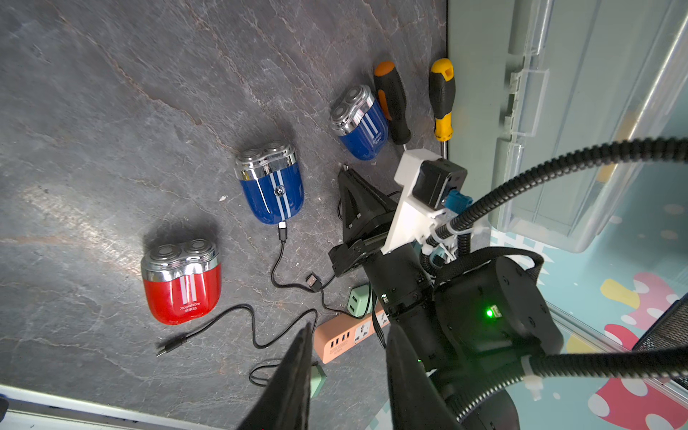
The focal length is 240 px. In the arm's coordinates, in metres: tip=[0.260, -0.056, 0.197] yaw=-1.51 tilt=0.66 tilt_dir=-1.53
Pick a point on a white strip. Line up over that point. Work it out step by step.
White strip: pixel (278, 171)
Going straight down, the gripper lands at: (226, 190)
Error right in the image ≈ 0.039 m
Error up in the image ≈ 0.019 m
Image right, in the arm's axes = (cos(yaw), sin(yaw)) = (cos(-1.51), sin(-1.51)) = (0.061, -0.998)
Image up, in the arm's axes = (-sin(yaw), cos(yaw)) = (0.998, 0.061)
Move = error right * image right + error up * image up = 0.039 * (0.061, -0.998) + 0.019 * (0.998, 0.061) = (0.021, -0.038) m
New position = tip + move = (0.260, -0.056) + (0.021, -0.038) = (0.281, -0.094) m
Distance to move = sqrt(0.021^2 + (-0.038)^2) = 0.043 m
Already lined up (within 0.02 m)? 0.043 >= 0.02, so no
